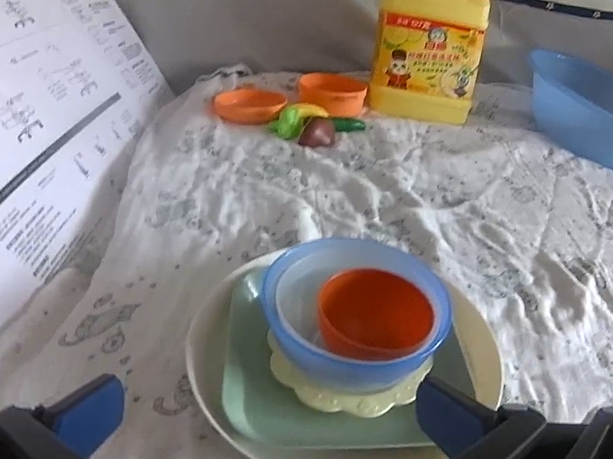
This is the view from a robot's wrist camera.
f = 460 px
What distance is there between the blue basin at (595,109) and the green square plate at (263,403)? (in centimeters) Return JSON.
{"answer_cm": 57.7}
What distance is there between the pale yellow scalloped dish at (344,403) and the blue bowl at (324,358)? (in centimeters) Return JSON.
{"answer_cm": 3.9}
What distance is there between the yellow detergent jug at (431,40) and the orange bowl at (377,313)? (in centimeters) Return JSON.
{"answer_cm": 44.5}
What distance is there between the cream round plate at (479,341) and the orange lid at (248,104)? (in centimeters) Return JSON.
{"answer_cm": 44.9}
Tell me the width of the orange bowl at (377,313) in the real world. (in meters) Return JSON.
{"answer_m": 0.066}
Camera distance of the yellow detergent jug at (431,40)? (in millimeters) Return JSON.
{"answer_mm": 523}
